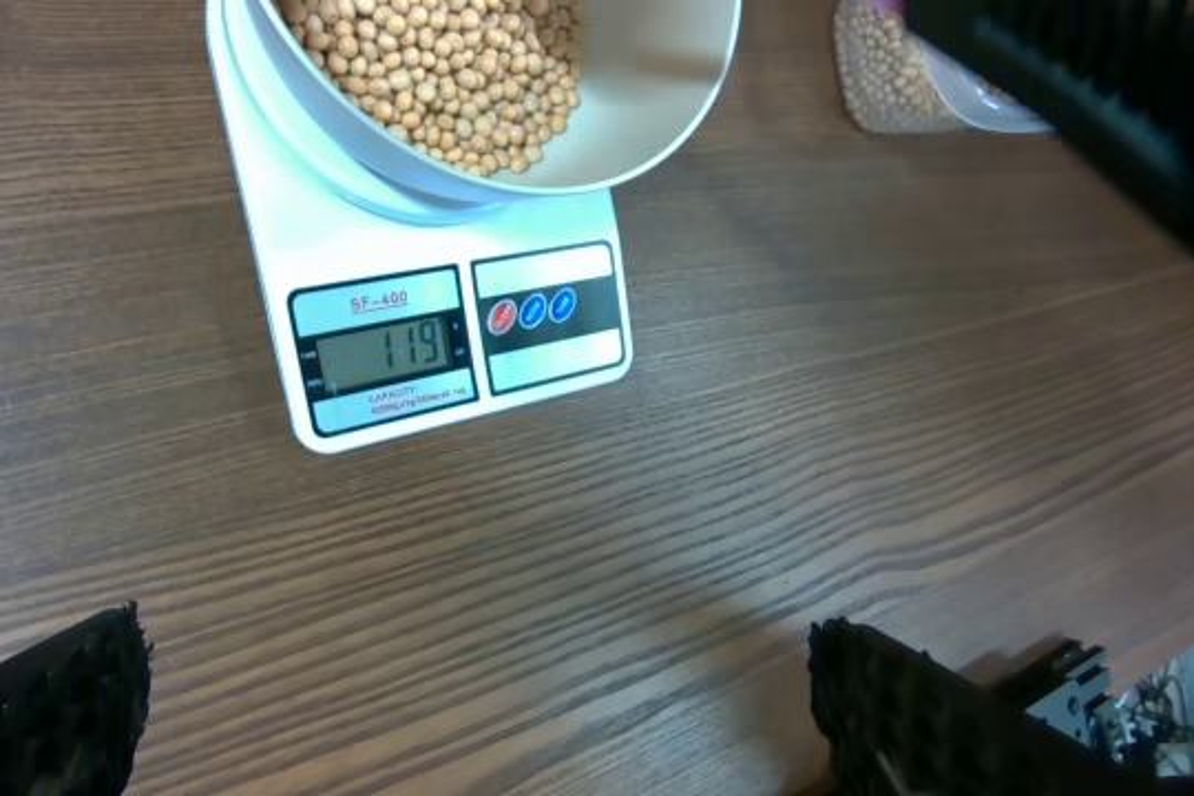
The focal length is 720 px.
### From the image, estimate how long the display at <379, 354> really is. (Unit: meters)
about 0.051 m

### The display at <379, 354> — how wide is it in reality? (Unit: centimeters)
about 2.0 cm

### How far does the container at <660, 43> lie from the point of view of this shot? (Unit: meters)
about 0.260 m

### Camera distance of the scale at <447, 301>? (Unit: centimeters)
about 28.2 cm

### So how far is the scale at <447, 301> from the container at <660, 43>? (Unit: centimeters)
about 12.3 cm

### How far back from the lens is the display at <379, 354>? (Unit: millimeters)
about 273 mm

